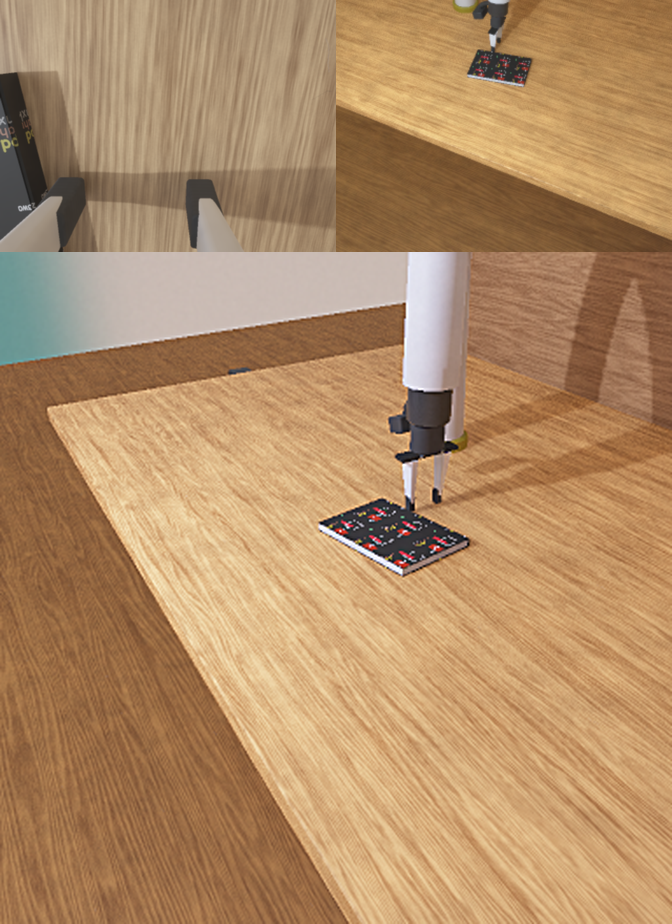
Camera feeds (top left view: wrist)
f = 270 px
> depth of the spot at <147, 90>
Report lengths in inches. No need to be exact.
roughly 4 in
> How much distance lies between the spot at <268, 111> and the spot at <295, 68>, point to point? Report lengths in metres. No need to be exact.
roughly 0.02 m
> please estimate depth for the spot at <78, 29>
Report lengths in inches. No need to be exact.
roughly 4 in
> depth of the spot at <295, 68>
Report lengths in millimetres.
roughly 96 mm
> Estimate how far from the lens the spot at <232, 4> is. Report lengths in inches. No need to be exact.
roughly 4 in
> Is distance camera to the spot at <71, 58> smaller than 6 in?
yes
